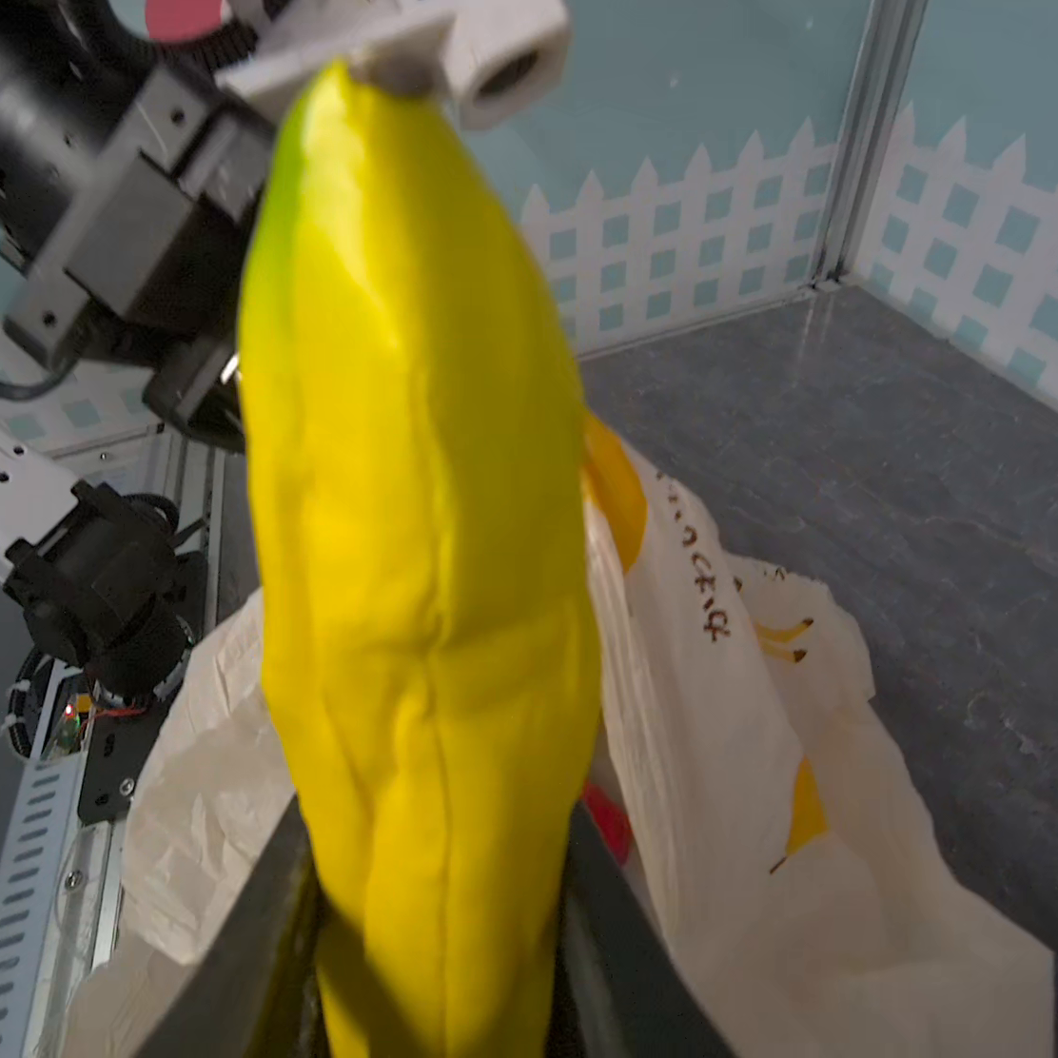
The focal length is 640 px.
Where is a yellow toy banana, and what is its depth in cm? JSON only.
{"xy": [412, 382], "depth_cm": 5.3}
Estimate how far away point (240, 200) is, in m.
0.128
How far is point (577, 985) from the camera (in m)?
0.070
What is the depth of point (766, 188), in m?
0.708
